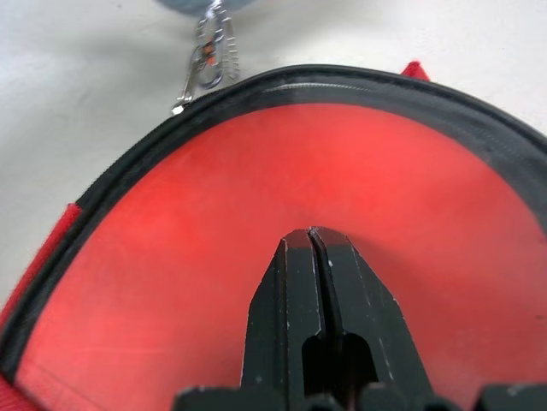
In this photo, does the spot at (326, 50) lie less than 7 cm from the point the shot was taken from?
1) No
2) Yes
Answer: 1) No
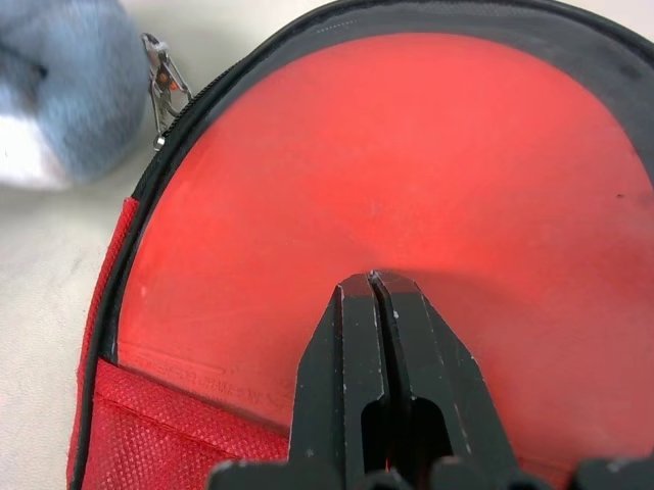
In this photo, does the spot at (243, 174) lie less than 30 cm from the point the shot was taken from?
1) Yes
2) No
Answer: 1) Yes
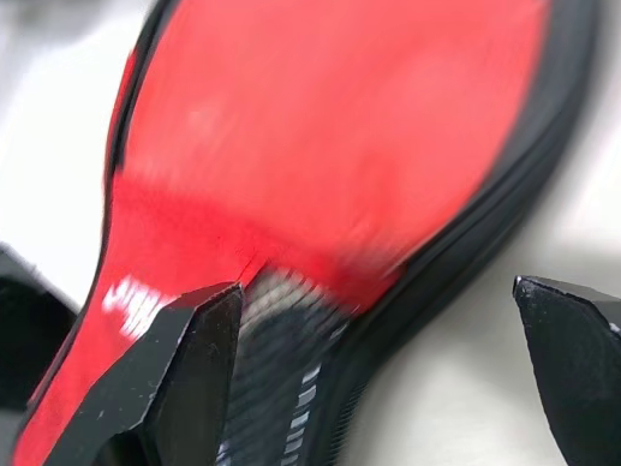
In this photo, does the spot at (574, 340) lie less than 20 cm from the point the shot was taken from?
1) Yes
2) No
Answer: 1) Yes
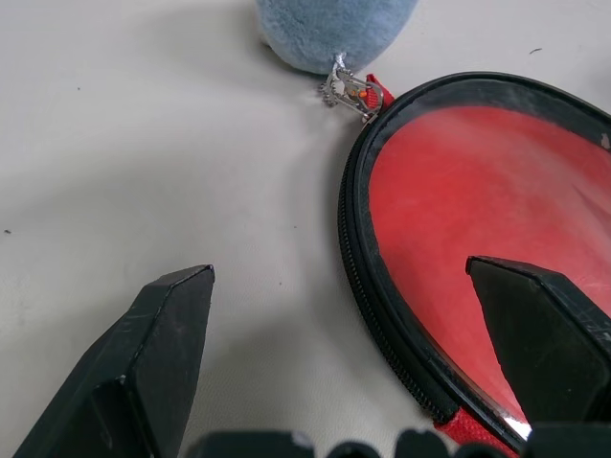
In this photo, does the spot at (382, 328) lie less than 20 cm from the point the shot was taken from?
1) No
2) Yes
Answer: 2) Yes
